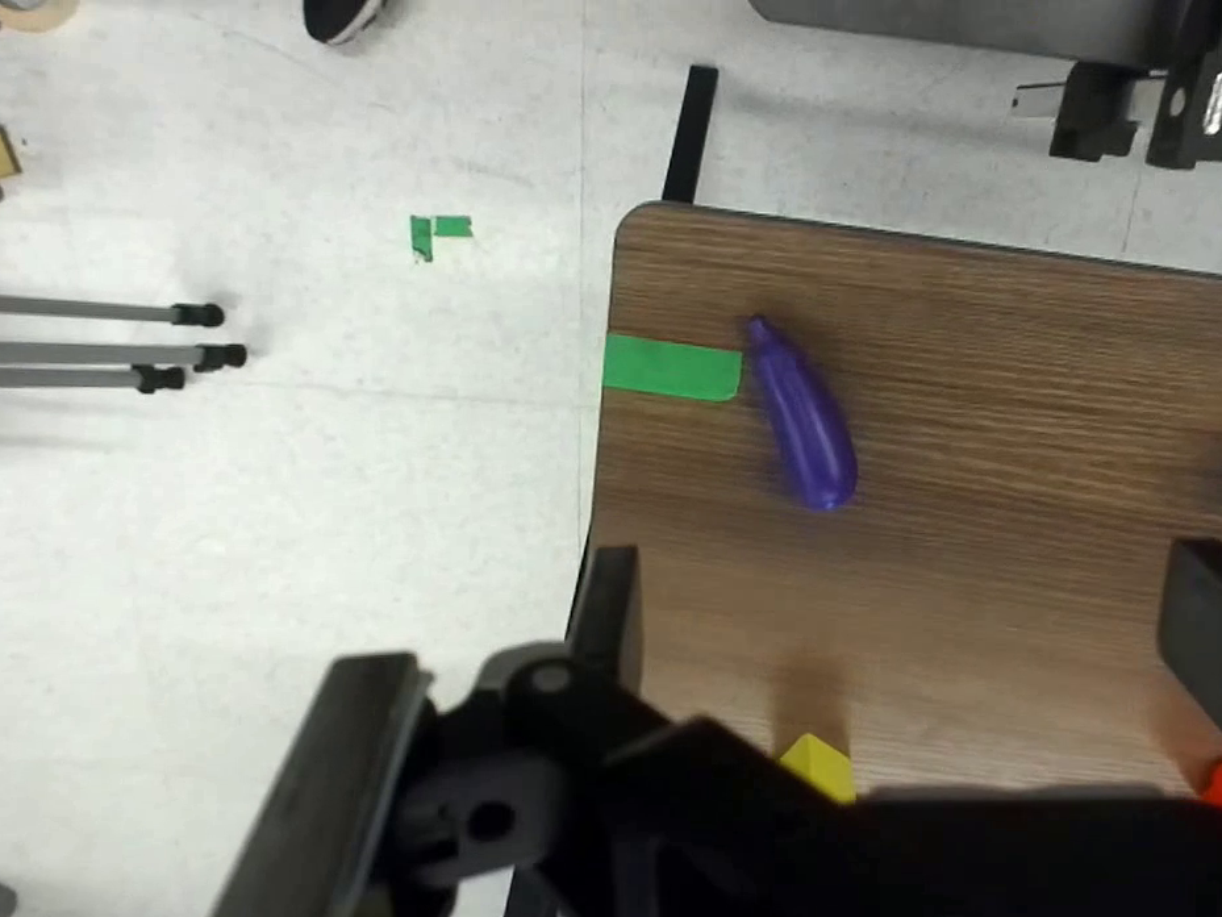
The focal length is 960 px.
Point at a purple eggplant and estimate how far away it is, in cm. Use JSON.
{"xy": [805, 415], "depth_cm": 40.1}
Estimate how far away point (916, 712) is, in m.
0.49
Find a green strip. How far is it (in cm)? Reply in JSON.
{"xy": [674, 366], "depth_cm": 43.0}
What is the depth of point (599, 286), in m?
1.12
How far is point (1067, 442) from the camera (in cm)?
43.4
